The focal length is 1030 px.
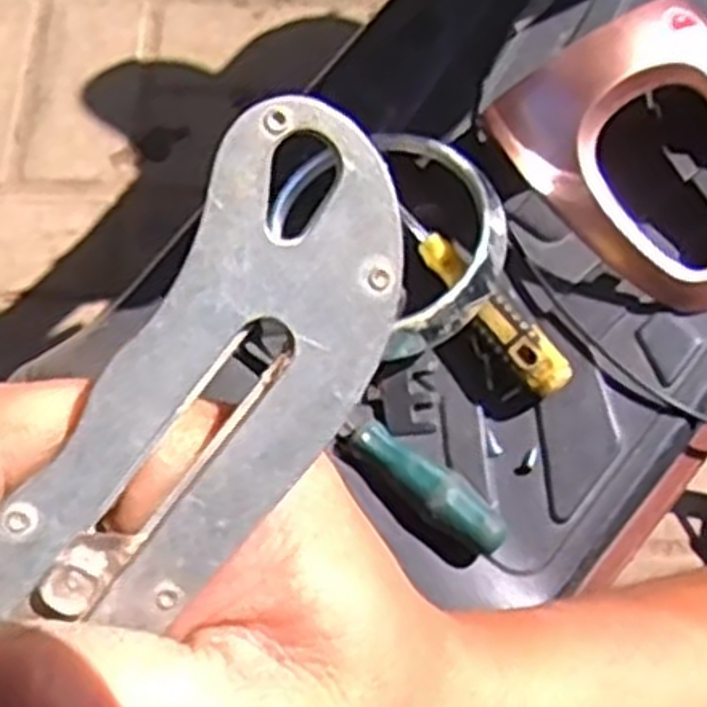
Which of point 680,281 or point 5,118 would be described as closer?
point 680,281

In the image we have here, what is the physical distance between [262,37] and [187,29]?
7.0cm

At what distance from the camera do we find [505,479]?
0.466 meters

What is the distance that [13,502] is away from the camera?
14.7 centimetres

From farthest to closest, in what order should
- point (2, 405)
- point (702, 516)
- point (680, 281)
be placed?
1. point (702, 516)
2. point (680, 281)
3. point (2, 405)

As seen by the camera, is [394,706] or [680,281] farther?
[680,281]

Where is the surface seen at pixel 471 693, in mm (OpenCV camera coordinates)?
(22, 63, 189)

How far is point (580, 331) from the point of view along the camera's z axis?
47.7cm

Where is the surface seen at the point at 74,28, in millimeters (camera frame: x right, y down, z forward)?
(-248, -291, 958)

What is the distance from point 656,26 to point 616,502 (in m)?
0.215

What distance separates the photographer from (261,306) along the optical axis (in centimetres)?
14.9

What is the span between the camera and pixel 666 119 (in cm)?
50.2

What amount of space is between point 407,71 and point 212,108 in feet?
1.362

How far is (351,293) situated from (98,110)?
32.93 inches

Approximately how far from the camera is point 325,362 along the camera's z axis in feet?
0.495

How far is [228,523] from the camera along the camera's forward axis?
6.01 inches

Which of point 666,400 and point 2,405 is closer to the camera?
point 2,405

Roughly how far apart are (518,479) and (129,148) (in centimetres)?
57.1

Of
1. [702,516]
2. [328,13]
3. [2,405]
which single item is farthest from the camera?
[328,13]

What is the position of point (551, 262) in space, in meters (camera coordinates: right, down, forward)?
(0.096, -0.044, 0.492)

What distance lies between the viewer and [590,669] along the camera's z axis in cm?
21.4

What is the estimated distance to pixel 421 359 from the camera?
1.576ft

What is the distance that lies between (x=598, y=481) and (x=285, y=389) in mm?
331
